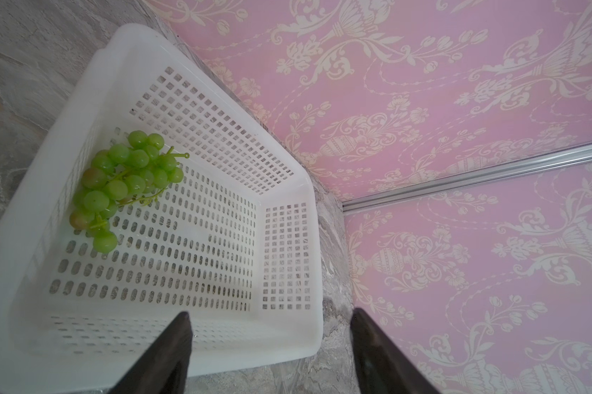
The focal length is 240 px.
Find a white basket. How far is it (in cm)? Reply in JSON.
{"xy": [217, 253], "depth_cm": 35.5}
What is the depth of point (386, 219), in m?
0.843
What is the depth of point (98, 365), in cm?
13.4
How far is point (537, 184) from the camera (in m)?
0.646
